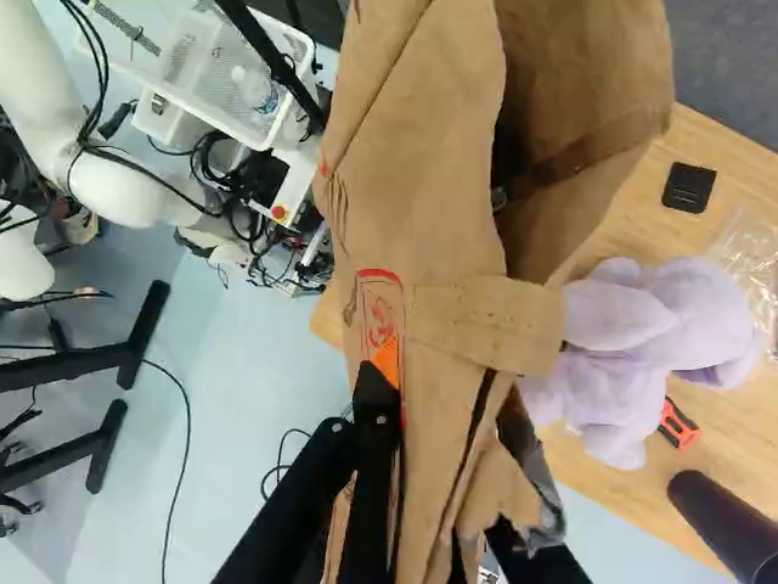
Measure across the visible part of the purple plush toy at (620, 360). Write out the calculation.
Actual size ≈ 26.0 cm
Edges: (549, 422), (724, 273)
Size in pixels = √((724 - 549)² + (422 - 273)²) = 230 px
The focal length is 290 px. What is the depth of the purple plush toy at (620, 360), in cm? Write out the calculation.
Depth = focal length × actual size / size in pixels = 290 × 26.0 / 230 = 32.8 cm
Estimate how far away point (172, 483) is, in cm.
140.6
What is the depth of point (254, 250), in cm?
83.2
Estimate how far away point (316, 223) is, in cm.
80.2
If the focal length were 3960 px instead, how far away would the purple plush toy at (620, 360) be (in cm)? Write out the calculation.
Depth = focal length × actual size / size in pixels = 3960 × 26.0 / 230 = 447.7 cm
